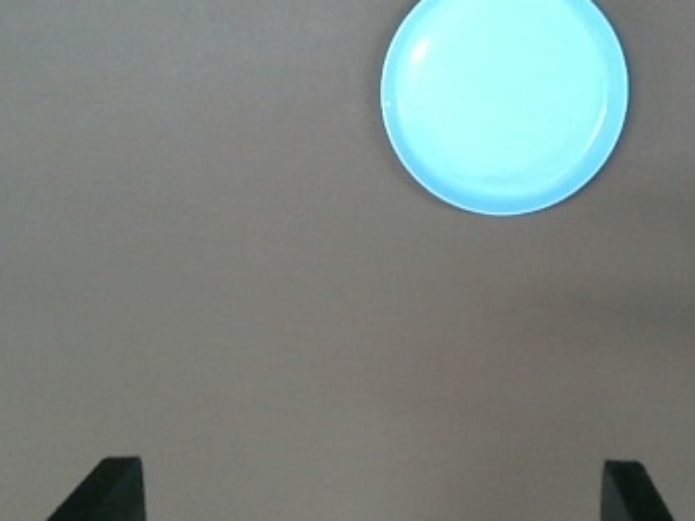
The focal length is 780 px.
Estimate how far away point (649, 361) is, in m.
0.628
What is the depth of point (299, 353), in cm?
64.8
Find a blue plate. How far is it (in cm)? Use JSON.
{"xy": [505, 71], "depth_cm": 59.6}
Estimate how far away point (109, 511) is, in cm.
13.5
